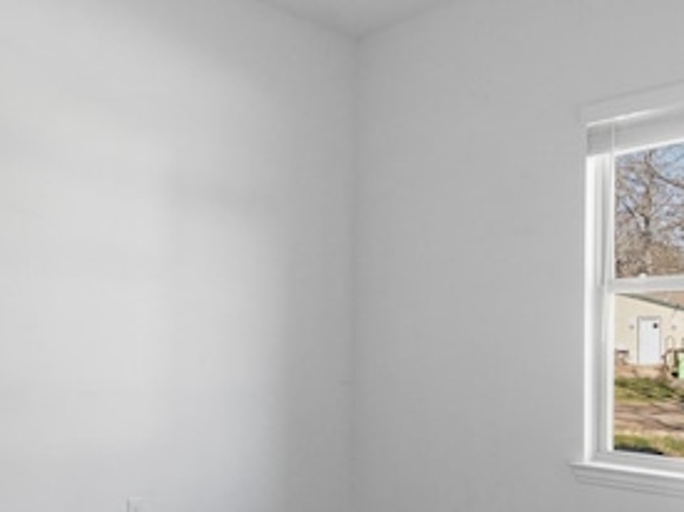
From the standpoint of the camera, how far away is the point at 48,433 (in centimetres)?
308

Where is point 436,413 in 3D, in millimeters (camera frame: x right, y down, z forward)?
(473, 796, 3904)

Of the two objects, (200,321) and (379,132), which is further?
(379,132)

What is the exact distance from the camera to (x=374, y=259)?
4.29m

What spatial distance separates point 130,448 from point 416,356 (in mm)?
1500

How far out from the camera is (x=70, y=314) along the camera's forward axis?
10.5 feet

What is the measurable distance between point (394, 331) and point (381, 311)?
0.45 ft

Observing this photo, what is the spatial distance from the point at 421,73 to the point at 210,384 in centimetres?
191

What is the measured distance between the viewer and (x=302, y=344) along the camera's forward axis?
4.08 metres

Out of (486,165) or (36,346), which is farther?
(486,165)

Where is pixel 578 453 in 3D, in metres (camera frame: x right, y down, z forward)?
(1.01, 0.85, 3.33)

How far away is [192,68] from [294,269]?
3.58 ft

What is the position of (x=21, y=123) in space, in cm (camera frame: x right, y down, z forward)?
(-124, -51, 311)

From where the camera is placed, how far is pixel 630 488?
3.14m

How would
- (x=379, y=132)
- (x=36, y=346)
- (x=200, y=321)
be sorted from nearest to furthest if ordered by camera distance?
(x=36, y=346) → (x=200, y=321) → (x=379, y=132)

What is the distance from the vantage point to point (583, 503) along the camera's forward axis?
3.28 m

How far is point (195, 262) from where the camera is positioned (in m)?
3.64

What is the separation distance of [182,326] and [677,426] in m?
2.16

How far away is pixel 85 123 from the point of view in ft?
10.9

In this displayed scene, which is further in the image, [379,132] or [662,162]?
[379,132]

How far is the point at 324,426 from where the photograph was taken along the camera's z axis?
13.6ft

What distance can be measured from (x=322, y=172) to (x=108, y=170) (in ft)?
4.15

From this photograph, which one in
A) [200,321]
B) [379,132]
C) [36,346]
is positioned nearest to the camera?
[36,346]
